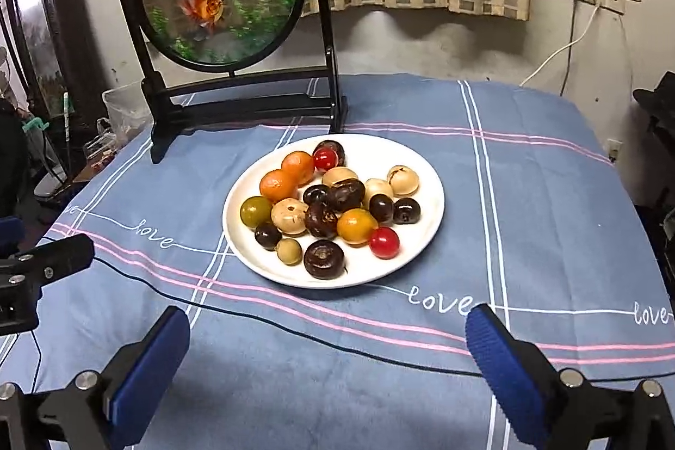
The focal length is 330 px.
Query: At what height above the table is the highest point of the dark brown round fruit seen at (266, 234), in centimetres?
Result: About 3 cm
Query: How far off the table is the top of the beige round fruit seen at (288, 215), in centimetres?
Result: About 3 cm
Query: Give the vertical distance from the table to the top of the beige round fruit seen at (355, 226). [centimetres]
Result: About 3 cm
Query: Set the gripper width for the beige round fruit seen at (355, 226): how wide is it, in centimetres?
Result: About 4 cm
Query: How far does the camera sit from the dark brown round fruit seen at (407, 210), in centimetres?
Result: About 36 cm
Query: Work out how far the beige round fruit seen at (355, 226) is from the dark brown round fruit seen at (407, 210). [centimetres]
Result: About 6 cm
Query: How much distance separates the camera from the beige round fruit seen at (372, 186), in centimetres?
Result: About 37 cm
